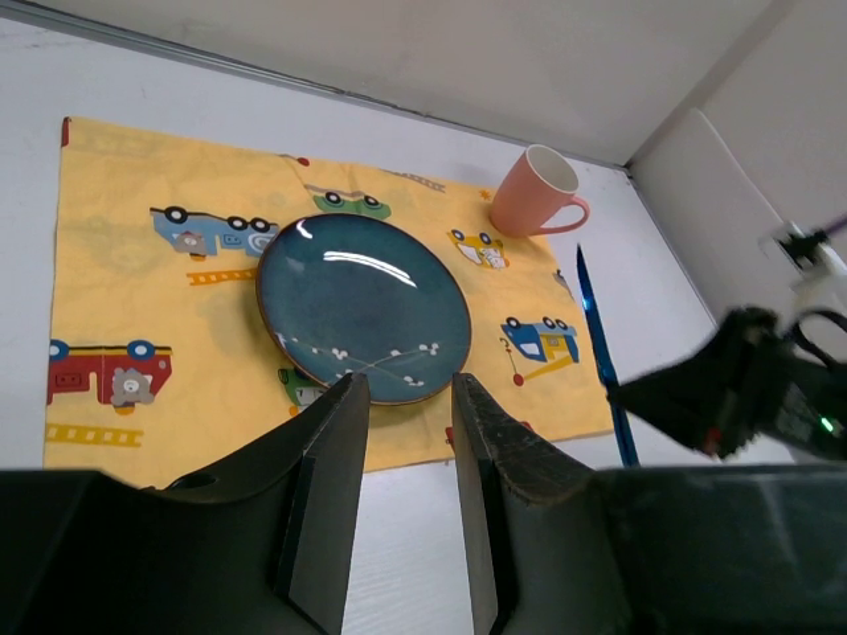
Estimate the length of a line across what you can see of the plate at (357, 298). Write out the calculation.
Actual size ≈ 21.1 cm
Edge pixels: (258, 271), (470, 343)
Size in the image = √((470 - 258)² + (343 - 271)²) = 224 px
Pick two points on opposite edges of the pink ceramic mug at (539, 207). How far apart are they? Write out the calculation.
Actual size ≈ 10.6 cm
Edge pixels: (521, 235), (569, 164)
Size in the image = √((569 - 521)² + (235 - 164)²) = 86 px
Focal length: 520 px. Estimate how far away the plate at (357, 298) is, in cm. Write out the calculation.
Depth = focal length × actual size / size in the image = 520 × 21.1 / 224 = 49.0 cm
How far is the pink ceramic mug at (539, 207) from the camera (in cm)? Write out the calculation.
Depth = focal length × actual size / size in the image = 520 × 10.6 / 86 = 64.1 cm
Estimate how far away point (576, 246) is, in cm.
75.4
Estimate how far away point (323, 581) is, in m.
0.093
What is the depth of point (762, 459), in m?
0.699
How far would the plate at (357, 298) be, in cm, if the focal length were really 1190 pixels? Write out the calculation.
Depth = focal length × actual size / size in the image = 1190 × 21.1 / 224 = 112.1 cm
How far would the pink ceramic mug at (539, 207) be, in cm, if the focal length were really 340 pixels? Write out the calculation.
Depth = focal length × actual size / size in the image = 340 × 10.6 / 86 = 41.9 cm
